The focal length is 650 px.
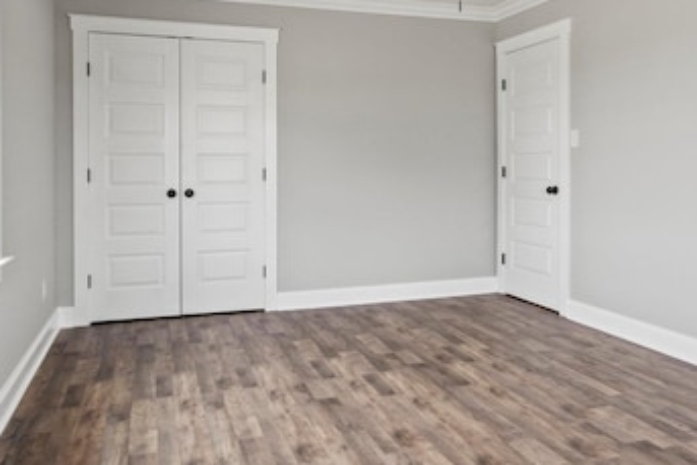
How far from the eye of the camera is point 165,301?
4.98 meters

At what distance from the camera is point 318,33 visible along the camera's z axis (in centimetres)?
509

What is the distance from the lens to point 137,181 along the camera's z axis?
190 inches

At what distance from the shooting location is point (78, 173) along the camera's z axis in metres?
4.73

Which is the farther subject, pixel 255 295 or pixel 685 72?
pixel 255 295

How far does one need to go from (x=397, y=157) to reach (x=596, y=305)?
197cm

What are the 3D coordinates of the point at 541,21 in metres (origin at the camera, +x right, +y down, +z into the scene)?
(1.51, -1.65, 4.84)

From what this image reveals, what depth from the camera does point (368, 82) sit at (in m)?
5.23

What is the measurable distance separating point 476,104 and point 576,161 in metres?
1.26

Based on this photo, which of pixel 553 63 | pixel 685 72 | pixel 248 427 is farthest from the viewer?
pixel 553 63

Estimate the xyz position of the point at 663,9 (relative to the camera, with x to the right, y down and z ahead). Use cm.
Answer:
(189, -134, 366)

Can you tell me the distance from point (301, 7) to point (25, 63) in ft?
7.30

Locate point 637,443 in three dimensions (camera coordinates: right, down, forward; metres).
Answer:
(1.16, 0.84, 2.58)

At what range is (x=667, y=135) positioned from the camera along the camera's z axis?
146 inches

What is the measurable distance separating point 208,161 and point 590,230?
2851 millimetres

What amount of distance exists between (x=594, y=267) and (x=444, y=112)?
1860 mm

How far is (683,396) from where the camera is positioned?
3.08 metres

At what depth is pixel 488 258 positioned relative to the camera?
18.5 ft

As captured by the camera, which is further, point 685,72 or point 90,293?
point 90,293

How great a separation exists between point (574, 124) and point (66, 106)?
11.9 ft

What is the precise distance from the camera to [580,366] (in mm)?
3580

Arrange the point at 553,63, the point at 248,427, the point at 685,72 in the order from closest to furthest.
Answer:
the point at 248,427, the point at 685,72, the point at 553,63

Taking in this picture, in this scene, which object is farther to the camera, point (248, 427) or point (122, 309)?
point (122, 309)
